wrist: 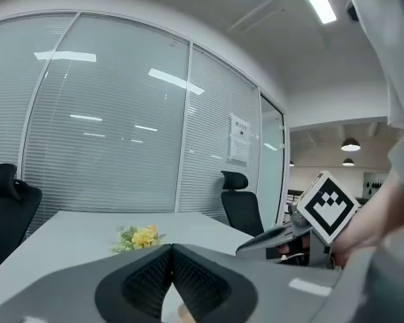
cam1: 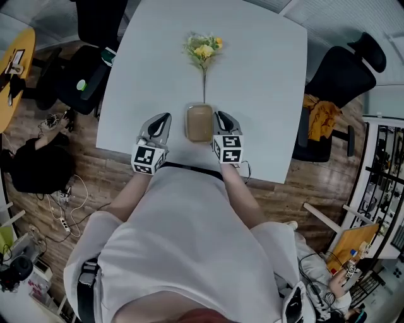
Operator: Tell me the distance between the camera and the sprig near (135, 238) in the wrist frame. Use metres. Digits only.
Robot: 0.326
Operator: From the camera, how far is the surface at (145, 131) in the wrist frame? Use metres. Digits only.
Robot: 0.861
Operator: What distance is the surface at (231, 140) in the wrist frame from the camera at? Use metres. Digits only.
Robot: 1.370
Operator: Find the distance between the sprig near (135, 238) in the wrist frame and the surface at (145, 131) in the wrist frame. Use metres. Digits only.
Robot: 0.723
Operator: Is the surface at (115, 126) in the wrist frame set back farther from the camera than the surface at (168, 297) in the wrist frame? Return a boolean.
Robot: true
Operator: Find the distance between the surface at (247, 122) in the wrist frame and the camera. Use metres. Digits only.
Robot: 1.561
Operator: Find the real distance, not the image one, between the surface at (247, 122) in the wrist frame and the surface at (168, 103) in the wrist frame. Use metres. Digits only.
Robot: 0.958
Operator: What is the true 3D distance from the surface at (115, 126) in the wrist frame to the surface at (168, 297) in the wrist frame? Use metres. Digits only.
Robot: 0.904
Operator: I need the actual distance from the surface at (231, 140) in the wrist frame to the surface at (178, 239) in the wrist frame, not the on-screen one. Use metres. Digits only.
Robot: 1.090
